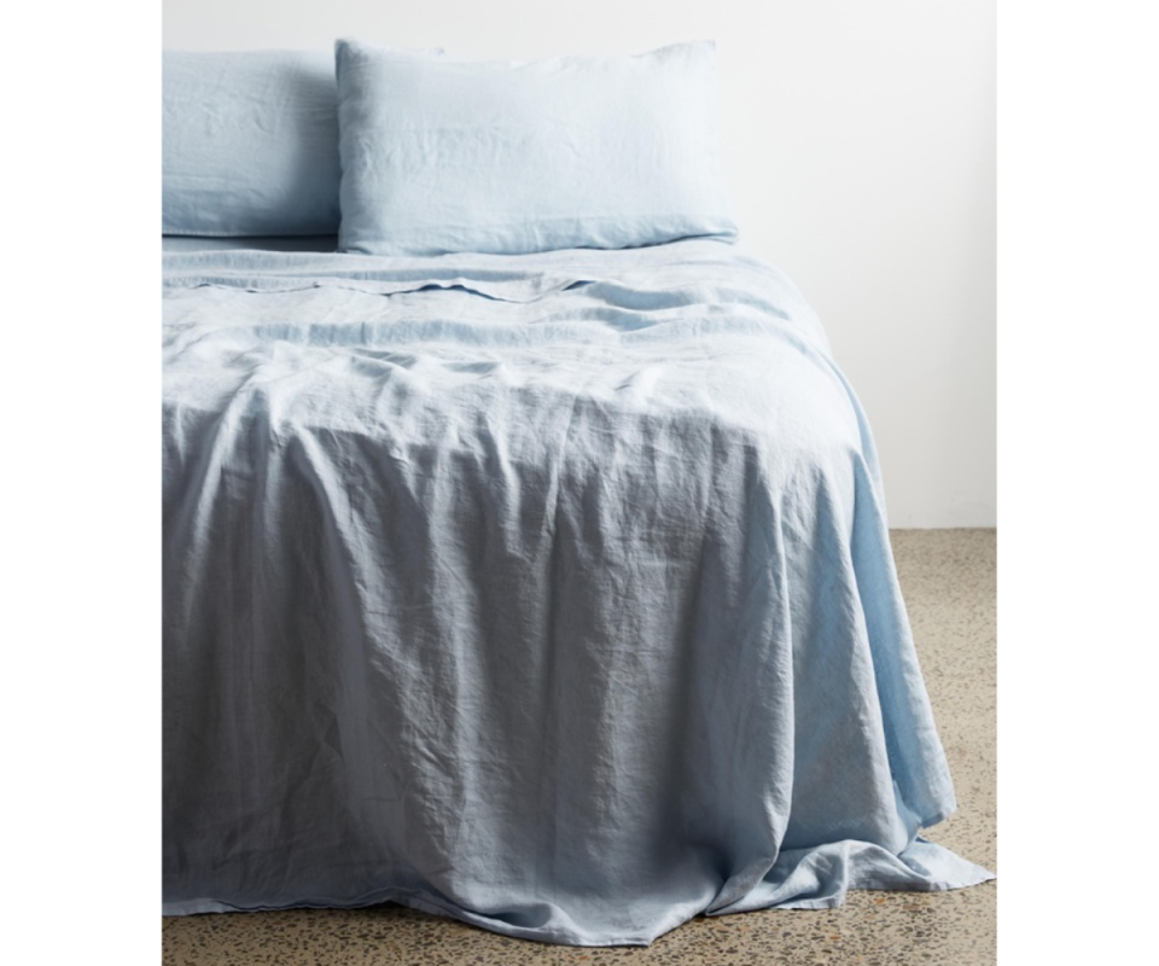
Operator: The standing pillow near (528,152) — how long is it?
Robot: About 69 cm
